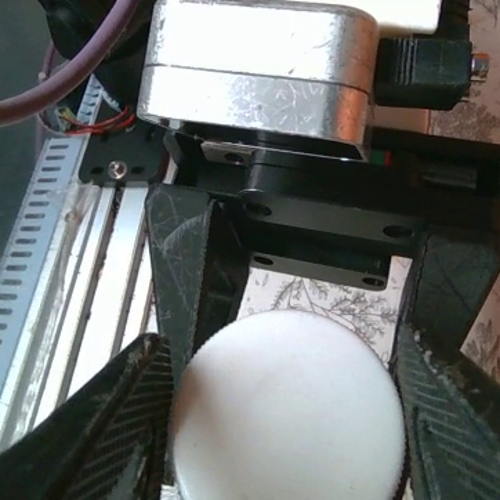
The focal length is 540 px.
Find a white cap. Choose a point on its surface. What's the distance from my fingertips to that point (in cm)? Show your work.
Where the fingertips would meet: pixel (284, 353), depth ≈ 9.6 cm
White cap: pixel (287, 410), depth ≈ 8.6 cm
Forward = object depth − fingertip depth = 8.6 − 9.6 = -1.0 cm
Right of the fingertips ≈ 0.0 cm
Down from the fingertips ≈ 0.6 cm
Straight-line distance = √(forward² + right² + down²) = √((-1.0)² + 0.0² + 0.6²) = 1.2 cm
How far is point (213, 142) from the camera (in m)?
0.154
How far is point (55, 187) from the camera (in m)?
0.438
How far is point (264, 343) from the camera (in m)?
0.092
